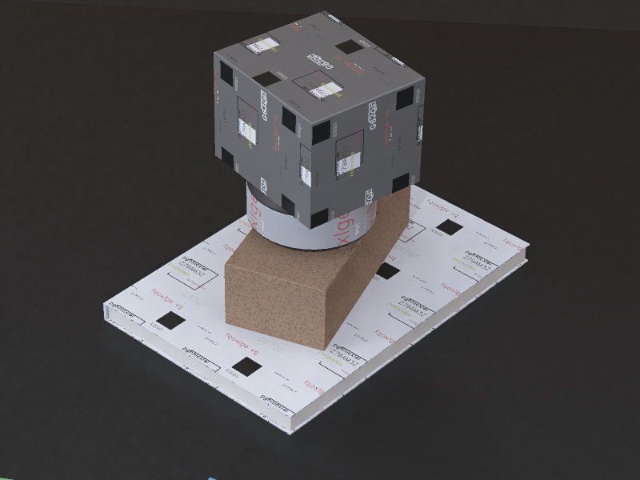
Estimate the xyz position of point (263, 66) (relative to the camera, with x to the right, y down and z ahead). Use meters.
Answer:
(-0.035, -0.108, 1.255)

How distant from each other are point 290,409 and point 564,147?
0.38m

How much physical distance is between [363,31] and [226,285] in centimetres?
41.5

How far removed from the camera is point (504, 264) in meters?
1.38

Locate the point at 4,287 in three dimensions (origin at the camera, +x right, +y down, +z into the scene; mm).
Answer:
(-214, 32, 1362)

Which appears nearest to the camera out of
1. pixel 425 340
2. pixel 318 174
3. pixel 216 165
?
pixel 318 174

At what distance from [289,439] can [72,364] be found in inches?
6.19

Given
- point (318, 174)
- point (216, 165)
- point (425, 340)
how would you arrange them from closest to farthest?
point (318, 174) < point (425, 340) < point (216, 165)

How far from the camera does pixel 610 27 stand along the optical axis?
301.0 centimetres

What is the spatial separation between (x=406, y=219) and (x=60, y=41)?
38.2cm

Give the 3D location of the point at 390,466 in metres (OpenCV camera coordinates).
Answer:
(0.043, 0.139, 1.227)

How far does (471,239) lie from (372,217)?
112 mm

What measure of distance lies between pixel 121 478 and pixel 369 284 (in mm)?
233

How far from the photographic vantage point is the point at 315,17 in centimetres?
130.5

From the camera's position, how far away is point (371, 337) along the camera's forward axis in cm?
130.3

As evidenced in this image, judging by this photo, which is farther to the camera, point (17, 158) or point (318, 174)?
point (17, 158)

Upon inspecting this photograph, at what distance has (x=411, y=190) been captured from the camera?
56.54 inches

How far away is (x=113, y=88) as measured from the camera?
1.57 metres

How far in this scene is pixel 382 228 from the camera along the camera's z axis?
4.414ft

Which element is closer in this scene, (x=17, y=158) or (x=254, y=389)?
(x=254, y=389)

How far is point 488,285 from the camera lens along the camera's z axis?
137.0cm

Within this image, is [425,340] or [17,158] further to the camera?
[17,158]

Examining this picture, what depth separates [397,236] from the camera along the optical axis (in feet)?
4.54
